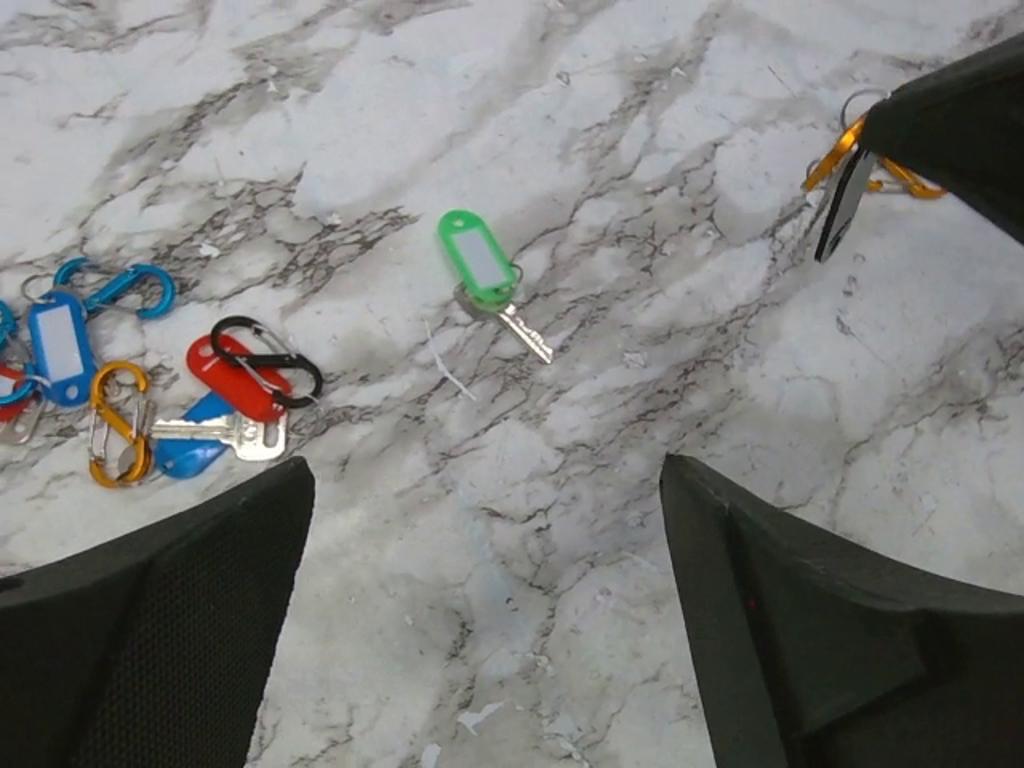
Q: Which side of the blue clip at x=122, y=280, right or left, should a spoon go if it must sit between the blue clip and the green key tag at x=488, y=276 in the picture?
A: Right.
Q: Which direction of camera yaw, right or left, would take the blue tag at x=66, y=364 farther from the middle of the image?
A: Right.
Q: To bring the green key tag at x=488, y=276 into the middle of the view after focusing on the black carabiner, should I tell the operator to pan right or left?
A: Right.
Q: To get the blue clip sliding toward the black carabiner, which side of it do I hit, left or right, camera view?
A: Left.
Q: A point further along the ray from the red tag at x=232, y=383 past the blue tag at x=66, y=364 lies on which side of the blue tag at x=66, y=364, right or left?
A: Left.
